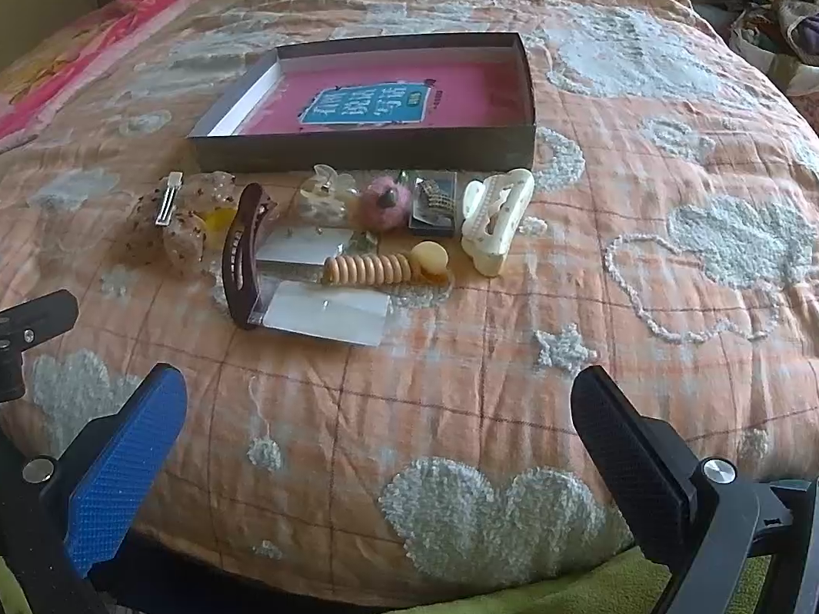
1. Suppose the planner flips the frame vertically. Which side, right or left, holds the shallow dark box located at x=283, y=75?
left
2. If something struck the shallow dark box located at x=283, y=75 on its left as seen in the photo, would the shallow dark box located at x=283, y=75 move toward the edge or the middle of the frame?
the middle
